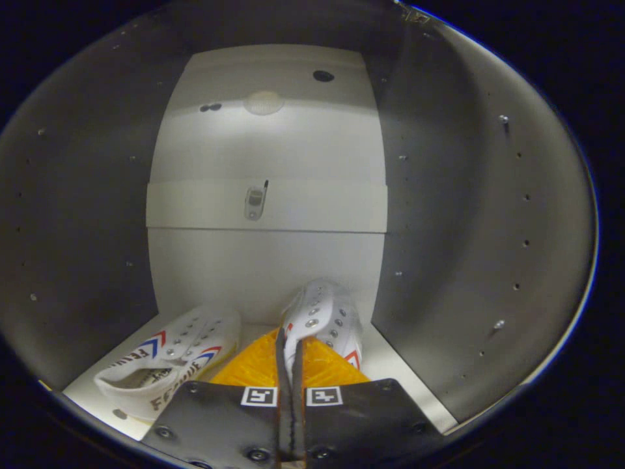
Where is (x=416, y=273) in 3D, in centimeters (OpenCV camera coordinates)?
(11.2, 4.6, 20.5)

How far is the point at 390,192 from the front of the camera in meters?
0.273

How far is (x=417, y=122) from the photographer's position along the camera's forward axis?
0.184 meters

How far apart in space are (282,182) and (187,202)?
0.436 feet

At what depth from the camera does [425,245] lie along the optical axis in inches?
7.62

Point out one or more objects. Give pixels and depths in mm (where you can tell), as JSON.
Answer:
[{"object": "shoe cabinet", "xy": [267, 261], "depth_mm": 270}, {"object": "horizontal rail", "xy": [325, 207], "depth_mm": 275}, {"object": "cabinet floor", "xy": [403, 372], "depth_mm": 162}, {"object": "pale back wall", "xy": [267, 150], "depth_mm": 262}, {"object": "white shoe", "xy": [325, 319]}, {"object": "mobile phone", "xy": [256, 204], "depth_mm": 263}]

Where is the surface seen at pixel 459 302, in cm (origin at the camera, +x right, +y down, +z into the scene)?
(12.0, 6.0, 13.4)

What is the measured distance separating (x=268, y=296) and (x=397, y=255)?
0.592 ft

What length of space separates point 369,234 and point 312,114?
215mm

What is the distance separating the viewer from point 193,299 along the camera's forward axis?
26.2 cm

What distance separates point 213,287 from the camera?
26.4 cm

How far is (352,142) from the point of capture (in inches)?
10.90

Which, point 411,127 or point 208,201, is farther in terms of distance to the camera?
point 208,201

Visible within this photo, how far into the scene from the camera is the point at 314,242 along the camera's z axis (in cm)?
27.6

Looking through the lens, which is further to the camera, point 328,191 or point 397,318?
point 328,191

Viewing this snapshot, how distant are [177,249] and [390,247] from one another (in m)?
0.290

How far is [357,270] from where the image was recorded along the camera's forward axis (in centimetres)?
28.7

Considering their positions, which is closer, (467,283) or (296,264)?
(467,283)
